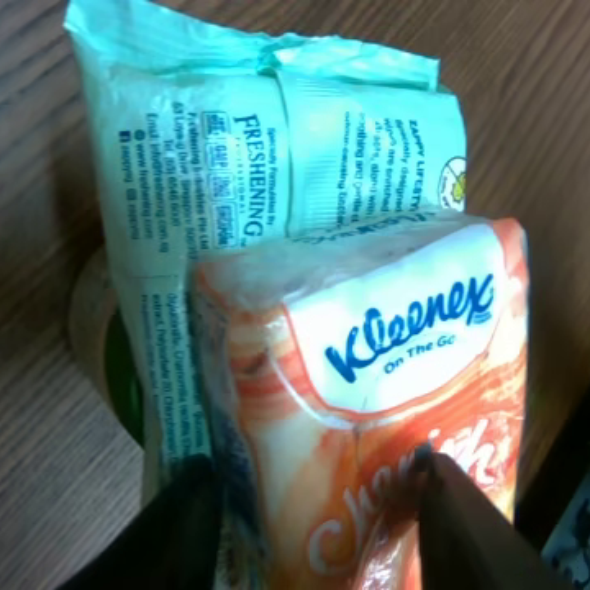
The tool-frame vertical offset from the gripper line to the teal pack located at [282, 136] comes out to 57 mm up.
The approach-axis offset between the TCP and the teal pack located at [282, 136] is 20 mm.
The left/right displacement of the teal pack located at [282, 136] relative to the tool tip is 4 mm to the left.
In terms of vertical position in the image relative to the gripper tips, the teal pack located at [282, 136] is further up.
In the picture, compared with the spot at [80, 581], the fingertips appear higher.
